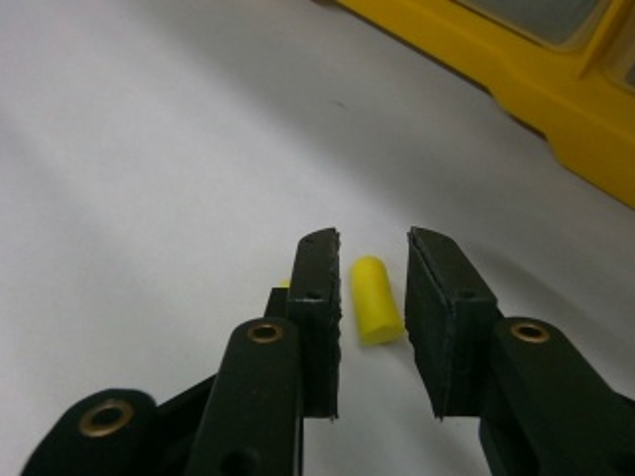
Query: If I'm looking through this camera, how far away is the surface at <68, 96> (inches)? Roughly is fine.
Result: 7 in
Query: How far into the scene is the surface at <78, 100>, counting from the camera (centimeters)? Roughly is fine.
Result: 17 cm
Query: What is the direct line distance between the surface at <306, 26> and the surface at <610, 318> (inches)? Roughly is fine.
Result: 6 in
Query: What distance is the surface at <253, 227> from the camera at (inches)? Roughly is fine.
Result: 5 in
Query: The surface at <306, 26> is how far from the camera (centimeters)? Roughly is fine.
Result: 18 cm
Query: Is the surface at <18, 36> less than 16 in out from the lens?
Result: yes
